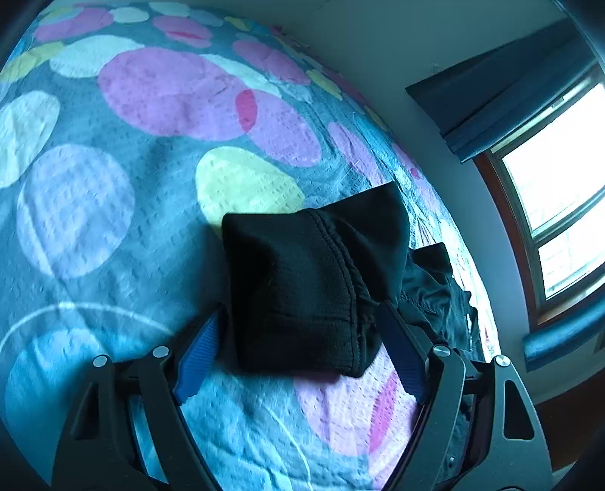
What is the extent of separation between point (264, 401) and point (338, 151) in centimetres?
29.8

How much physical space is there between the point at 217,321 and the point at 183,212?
64mm

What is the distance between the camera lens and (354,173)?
29.8 cm

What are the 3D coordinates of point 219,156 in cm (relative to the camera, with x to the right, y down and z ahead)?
(-6.0, -6.4, 15.6)

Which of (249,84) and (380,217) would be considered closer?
(380,217)

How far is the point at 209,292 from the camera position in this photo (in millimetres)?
112

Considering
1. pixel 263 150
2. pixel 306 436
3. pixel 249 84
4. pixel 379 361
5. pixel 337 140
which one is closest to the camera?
pixel 306 436

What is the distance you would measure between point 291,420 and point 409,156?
2.412 feet

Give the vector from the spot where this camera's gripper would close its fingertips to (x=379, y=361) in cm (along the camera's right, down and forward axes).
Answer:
(6.5, 6.2, 3.8)

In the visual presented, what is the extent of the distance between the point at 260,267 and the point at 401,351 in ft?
0.26

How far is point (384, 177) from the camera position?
389 mm

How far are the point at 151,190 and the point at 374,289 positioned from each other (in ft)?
0.48

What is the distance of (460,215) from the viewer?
2.609ft

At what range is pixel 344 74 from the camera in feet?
2.34

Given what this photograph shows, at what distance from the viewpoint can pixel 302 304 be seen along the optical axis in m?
0.11

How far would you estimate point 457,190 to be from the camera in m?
0.76

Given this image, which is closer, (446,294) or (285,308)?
(285,308)

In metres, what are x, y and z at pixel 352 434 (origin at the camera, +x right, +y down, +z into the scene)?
(0.034, 0.130, 0.117)

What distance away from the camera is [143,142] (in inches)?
4.57

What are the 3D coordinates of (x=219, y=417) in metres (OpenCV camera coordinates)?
(-0.038, 0.080, 0.081)

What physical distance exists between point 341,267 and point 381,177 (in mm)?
301

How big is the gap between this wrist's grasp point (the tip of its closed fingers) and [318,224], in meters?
0.05

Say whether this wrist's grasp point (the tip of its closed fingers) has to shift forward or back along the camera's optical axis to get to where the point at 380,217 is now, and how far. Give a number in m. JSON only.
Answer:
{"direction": "forward", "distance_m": 0.044}

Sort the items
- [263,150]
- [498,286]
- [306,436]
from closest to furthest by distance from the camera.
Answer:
1. [306,436]
2. [263,150]
3. [498,286]

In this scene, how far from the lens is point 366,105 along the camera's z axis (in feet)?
1.96

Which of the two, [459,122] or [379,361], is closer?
[379,361]

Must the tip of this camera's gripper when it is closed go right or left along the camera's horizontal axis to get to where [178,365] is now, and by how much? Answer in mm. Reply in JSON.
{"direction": "left", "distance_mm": 42}
